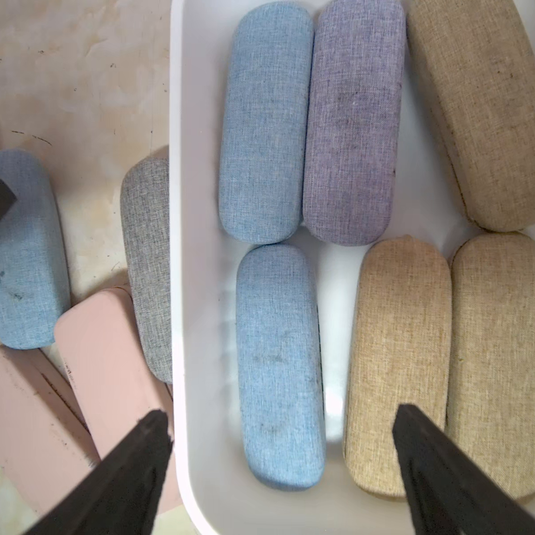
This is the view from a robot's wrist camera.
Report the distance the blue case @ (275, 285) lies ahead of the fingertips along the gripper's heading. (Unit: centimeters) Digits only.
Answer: 11.9
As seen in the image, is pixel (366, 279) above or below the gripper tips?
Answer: Above.
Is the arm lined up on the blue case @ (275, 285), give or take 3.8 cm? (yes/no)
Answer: Yes.
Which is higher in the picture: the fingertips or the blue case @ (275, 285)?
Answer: The blue case @ (275, 285).
